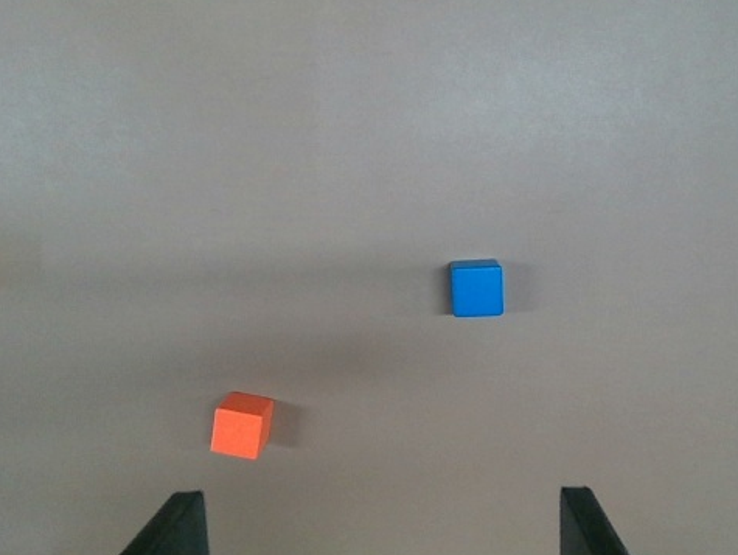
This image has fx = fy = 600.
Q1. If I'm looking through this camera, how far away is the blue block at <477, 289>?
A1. Approx. 581 millimeters

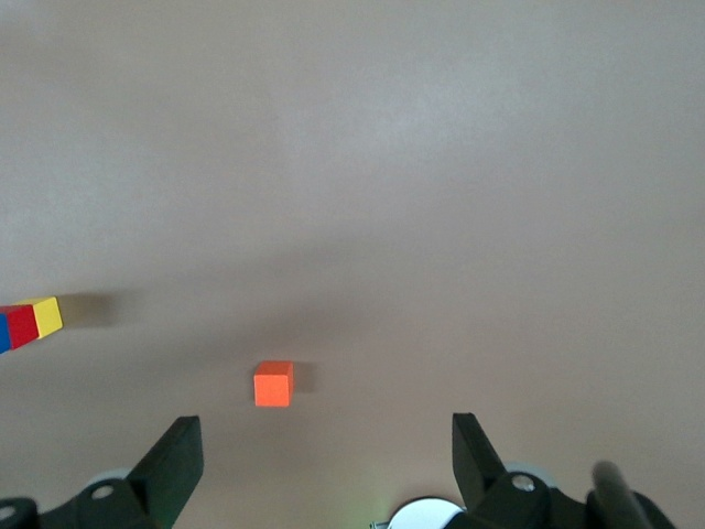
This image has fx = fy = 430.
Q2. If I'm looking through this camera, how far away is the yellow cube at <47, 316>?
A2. Approx. 619 millimeters

